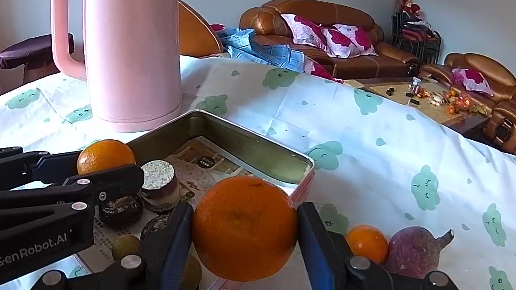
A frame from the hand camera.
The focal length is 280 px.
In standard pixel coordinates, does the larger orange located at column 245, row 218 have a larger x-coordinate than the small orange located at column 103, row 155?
yes
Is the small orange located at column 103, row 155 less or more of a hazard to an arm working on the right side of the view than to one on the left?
less
